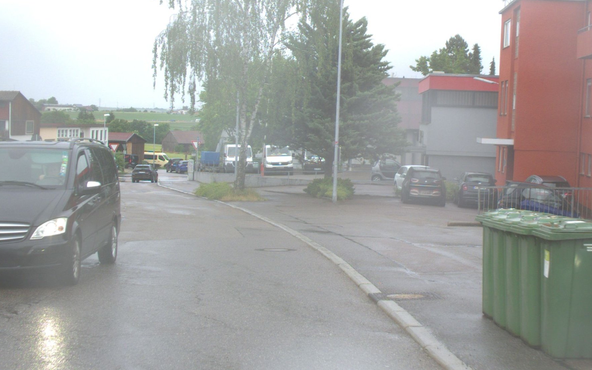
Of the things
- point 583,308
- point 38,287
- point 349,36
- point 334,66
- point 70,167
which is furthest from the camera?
point 334,66

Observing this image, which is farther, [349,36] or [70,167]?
[349,36]

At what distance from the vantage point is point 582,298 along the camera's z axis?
8.79 metres

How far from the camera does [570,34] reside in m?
52.3

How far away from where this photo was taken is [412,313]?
1185 cm

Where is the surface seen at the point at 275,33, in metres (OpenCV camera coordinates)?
(-0.92, -6.87, 52.28)

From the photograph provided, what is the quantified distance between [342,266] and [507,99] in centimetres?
4936

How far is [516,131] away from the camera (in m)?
56.3

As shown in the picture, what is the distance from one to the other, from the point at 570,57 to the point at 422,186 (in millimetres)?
10633

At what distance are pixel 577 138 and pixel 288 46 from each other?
14.9 meters

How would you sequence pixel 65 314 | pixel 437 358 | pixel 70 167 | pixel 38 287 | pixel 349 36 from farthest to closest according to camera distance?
1. pixel 349 36
2. pixel 70 167
3. pixel 38 287
4. pixel 65 314
5. pixel 437 358

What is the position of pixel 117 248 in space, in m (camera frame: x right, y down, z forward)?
(-2.81, 1.00, 17.99)

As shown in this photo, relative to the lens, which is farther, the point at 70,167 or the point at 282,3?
the point at 282,3

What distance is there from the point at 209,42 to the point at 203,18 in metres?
1.56

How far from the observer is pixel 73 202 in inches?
579

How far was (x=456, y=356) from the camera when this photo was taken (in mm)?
9615

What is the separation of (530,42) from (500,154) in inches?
546

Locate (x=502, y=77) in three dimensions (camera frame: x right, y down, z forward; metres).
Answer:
(11.77, -6.09, 65.24)

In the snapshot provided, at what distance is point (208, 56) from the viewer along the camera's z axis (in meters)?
47.1

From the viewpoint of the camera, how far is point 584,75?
2062 inches

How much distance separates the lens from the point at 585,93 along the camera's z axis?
5246 cm

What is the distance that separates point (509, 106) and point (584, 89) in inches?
294

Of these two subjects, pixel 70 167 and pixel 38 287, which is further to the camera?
pixel 70 167
